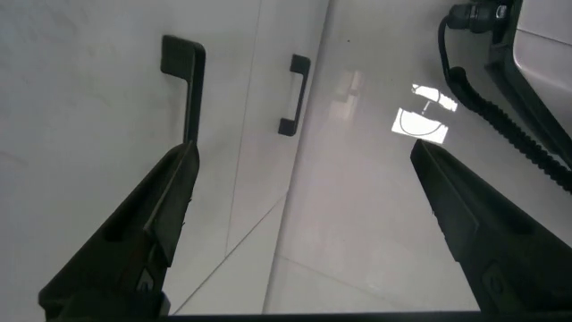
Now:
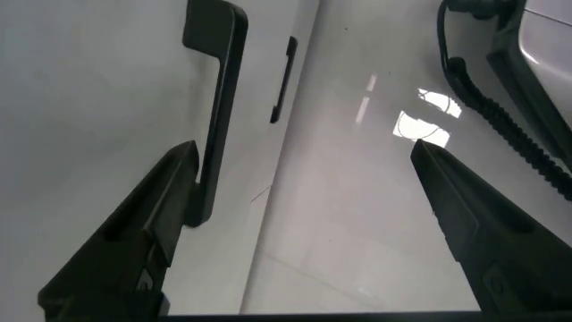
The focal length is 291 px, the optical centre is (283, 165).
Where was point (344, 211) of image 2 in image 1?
[355, 211]
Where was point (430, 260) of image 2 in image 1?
[439, 253]
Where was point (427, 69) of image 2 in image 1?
[427, 74]
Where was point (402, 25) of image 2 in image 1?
[402, 35]
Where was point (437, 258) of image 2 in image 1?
[446, 250]
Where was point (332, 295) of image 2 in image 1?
[348, 292]
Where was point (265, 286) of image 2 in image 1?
[282, 287]
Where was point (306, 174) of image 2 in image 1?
[317, 178]
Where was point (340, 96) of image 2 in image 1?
[346, 103]
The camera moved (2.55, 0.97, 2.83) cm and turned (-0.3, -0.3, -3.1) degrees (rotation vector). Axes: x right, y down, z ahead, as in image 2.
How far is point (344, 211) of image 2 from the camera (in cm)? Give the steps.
In image 1: (355, 211)
Lens distortion: small
Corrected for the turn = (355, 211) rotated by (0.3, 0.3, 3.1) degrees = (354, 213)
Disparity in x = 354 - 344 = 10 px
Pixels from centre = 354 - 283 = 71 px
Depth = (focal length · move right - pixels from centre · move ahead) / disparity = (291 · 2.55 - 71 · 2.83) / 10 = (742.05 - 200.93) / 10 = 541.12 / 10 = 54.1 cm
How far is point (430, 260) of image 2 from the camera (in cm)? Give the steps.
In image 1: (439, 253)
Lens distortion: small
Corrected for the turn = (439, 253) rotated by (0.3, 0.3, 3.1) degrees = (436, 260)
Disparity in x = 436 - 430 = 6 px, too small to triangulate
Depth ≈ 50.6 cm
